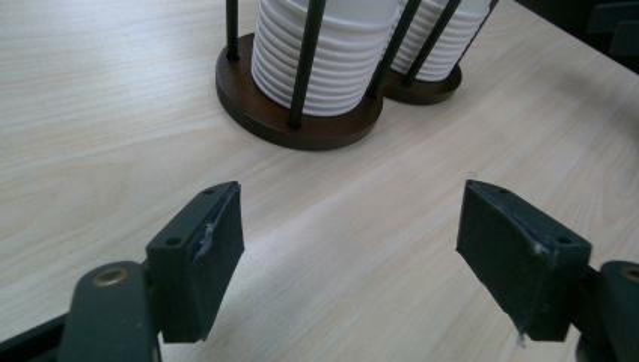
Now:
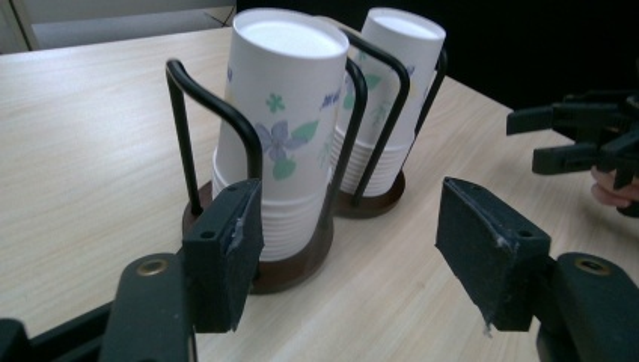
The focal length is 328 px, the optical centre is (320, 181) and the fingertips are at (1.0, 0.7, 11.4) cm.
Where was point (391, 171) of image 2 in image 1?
[455, 48]
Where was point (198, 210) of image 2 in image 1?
[234, 57]
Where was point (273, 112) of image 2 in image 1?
out of view
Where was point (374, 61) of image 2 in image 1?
out of view
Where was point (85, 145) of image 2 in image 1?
out of view
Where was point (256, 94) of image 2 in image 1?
out of view
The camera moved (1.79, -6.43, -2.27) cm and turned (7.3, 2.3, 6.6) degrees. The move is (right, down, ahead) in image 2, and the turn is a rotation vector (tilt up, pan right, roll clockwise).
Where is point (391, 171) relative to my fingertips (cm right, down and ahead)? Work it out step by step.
In image 1: (455, 48)
Lens distortion: small
Corrected for the turn = (455, 48) rotated by (-7.3, -2.3, -6.6) degrees = (422, 83)
Parallax in y = 83 - 171 = -88 px
Pixels from centre = 83 - 181 = -98 px
Depth = (focal length · move down - pixels from centre · move ahead) / parallax = (328 · (-6.43) - (-98) · (-2.27)) / (-88) = (-2109.04 - 222.46) / (-88) = -2331.5 / (-88) = 26.5 cm
Right of the camera = (x - centre x) · depth / focal length = (391 - 320) · 26.5 / 328 = 5.7 cm
Down from the camera = (y - centre y) · depth / focal length = (171 - 181) · 26.5 / 328 = -0.8 cm
From the fingertips = (right, down, depth) - fingertips = (5.7, -0.8, 26.5) - (1.0, 0.7, 11.4) = (4.7, -1.5, 15.1) cm
Would closing now pinch that exact spot? no
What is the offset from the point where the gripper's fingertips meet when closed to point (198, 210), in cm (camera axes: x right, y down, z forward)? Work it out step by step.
In image 1: (234, 57)
Lens distortion: small
Corrected for the turn = (234, 57) rotated by (-7.3, -2.3, -6.6) degrees = (212, 113)
Parallax in y = 113 - 210 = -97 px
Pixels from centre = 113 - 181 = -68 px
Depth = (focal length · move down - pixels from centre · move ahead) / parallax = (328 · (-6.43) - (-68) · (-2.27)) / (-97) = (-2109.04 - 154.36) / (-97) = -2263.4 / (-97) = 23.3 cm
Right of the camera = (x - centre x) · depth / focal length = (198 - 320) · 23.3 / 328 = -8.7 cm
Down from the camera = (y - centre y) · depth / focal length = (210 - 181) · 23.3 / 328 = 2.1 cm
From the fingertips = (right, down, depth) - fingertips = (-8.7, 2.1, 23.3) - (1.0, 0.7, 11.4) = (-9.7, 1.4, 11.9) cm
Would closing now pinch that exact spot? no
